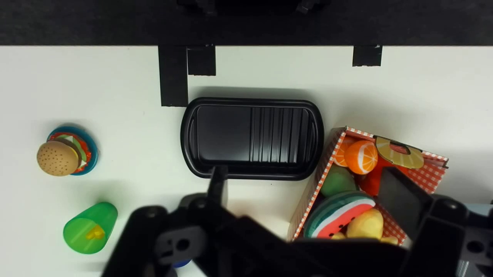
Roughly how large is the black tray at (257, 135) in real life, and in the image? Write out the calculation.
Physical size ≈ 25.6 cm
Opposite edges: (181, 136), (322, 140)
Apparent size = √((322 - 181)² + (140 - 136)²) = 141 px
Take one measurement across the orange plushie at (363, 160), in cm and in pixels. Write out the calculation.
Physical size ≈ 5.4 cm
Opposite edges: (355, 142), (368, 172)
Apparent size = √((368 - 355)² + (172 - 142)²) = 33 px
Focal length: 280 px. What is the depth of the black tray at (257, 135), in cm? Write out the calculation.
Distance = focal length × physical size / apparent size = 280 × 25.6 / 141 = 50.8 cm
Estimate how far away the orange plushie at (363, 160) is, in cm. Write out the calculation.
Distance = focal length × physical size / apparent size = 280 × 5.4 / 33 = 45.8 cm
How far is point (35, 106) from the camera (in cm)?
52.8
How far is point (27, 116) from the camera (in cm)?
53.3
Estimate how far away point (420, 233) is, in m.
0.09
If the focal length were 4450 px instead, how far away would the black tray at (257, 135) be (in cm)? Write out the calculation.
Distance = focal length × physical size / apparent size = 4450 × 25.6 / 141 = 807.9 cm
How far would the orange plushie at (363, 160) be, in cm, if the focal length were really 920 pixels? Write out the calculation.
Distance = focal length × physical size / apparent size = 920 × 5.4 / 33 = 150.5 cm
